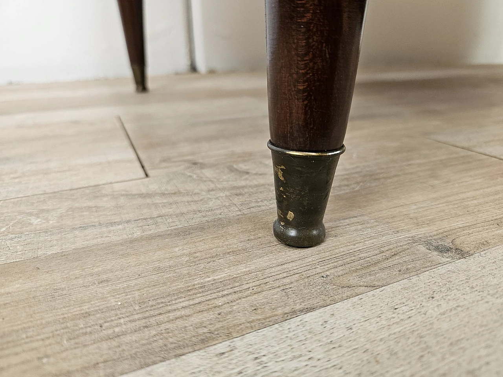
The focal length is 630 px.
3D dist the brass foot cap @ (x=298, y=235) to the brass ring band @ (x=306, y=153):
0.037 metres
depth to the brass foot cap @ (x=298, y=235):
0.234 metres
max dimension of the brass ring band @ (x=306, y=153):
0.026 metres
